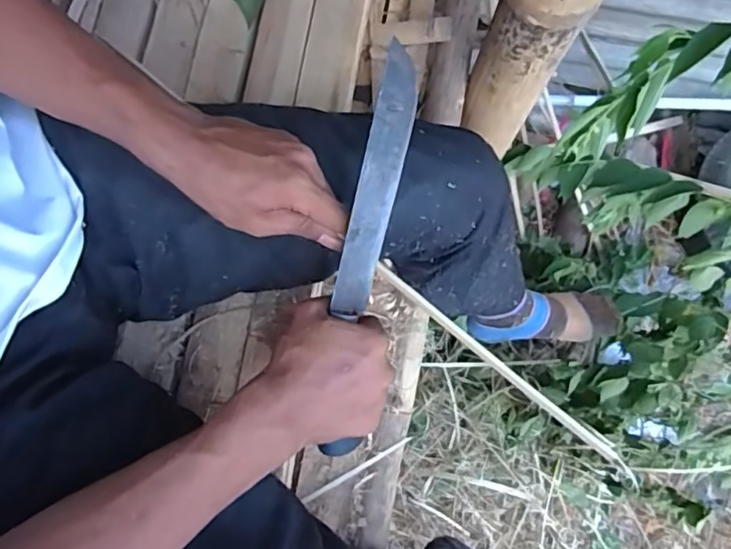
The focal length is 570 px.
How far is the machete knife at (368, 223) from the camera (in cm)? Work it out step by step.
Edge pixels: (400, 42), (330, 456)
Actual size across the view ≈ 29.9 cm
Size in pixels = √((400 − 330)² + (456 − 42)²) = 420 px
Depth = focal length × actual size / size in pixels = 570 × 29.9 / 420 = 40.6 cm
